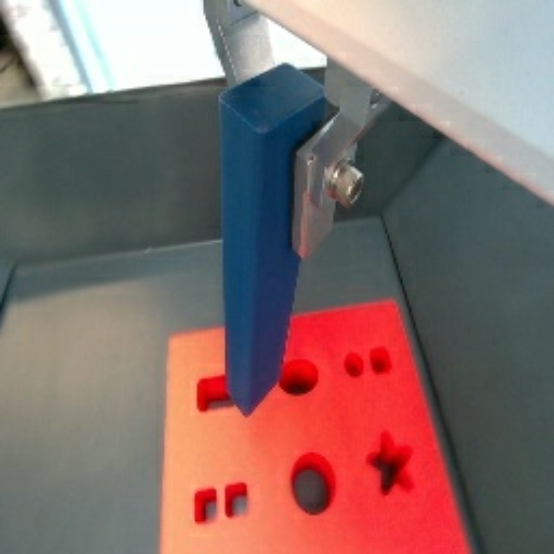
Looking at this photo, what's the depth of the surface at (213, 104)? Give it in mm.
362
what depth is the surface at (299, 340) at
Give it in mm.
328
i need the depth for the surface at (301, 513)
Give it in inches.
10.4
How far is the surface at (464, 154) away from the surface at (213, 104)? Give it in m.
0.284
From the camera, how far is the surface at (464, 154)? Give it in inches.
15.0
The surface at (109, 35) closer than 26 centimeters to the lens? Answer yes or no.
no
